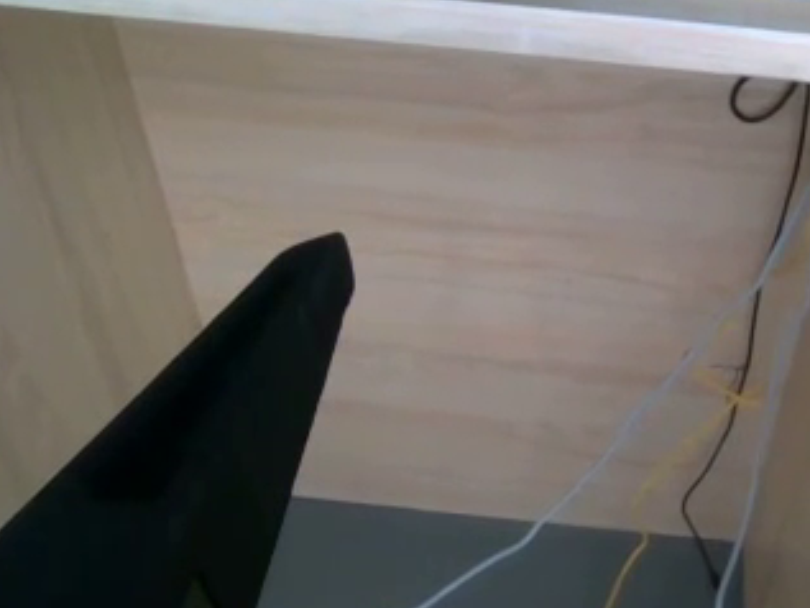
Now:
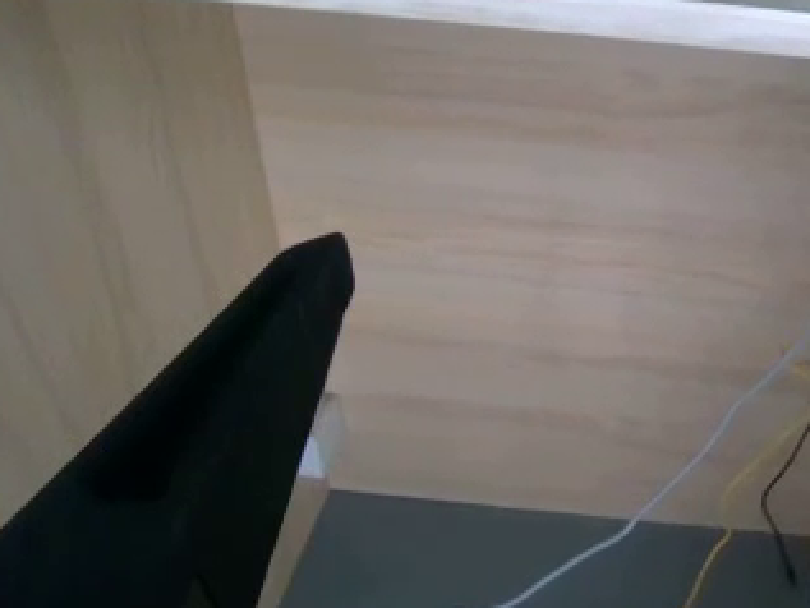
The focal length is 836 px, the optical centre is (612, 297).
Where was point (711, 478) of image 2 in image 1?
[633, 483]
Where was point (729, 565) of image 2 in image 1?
[645, 571]
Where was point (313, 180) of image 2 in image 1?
[204, 177]
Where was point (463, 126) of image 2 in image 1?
[350, 123]
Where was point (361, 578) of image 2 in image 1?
[274, 581]
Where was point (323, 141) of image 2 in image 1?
[211, 138]
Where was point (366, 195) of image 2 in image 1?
[264, 194]
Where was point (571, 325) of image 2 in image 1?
[477, 326]
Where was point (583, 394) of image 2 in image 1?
[496, 396]
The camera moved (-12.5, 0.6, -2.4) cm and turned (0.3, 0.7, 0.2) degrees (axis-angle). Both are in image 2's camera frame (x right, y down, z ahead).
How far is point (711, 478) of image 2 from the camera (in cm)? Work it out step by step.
Match in image 1: (633, 483)
Lens distortion: small
Without the rotation = (633, 483) rotated by (-0.3, -0.7, -0.2) degrees = (623, 487)
Shift in x = 623 − 711 = -88 px
Pixels from centre = 623 − 612 = 11 px
Depth = (focal length × move right − pixels from centre × move ahead) ÷ shift = (836 × (-12.5) − 11 × (-2.4)) ÷ (-88) = (-10450 − (-26.4)) ÷ (-88) = -10423.6 ÷ (-88) = 118.5 cm
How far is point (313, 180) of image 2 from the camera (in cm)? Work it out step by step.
Match in image 1: (204, 177)
Lens distortion: small
Without the rotation = (204, 177) rotated by (-0.3, -0.7, -0.2) degrees = (191, 182)
Shift in x = 191 − 313 = -122 px
Pixels from centre = 191 − 612 = -421 px
Depth = (focal length × move right − pixels from centre × move ahead) ÷ shift = (836 × (-12.5) − (-421) × (-2.4)) ÷ (-122) = (-10450 − 1010.4) ÷ (-122) = -11460.4 ÷ (-122) = 93.9 cm
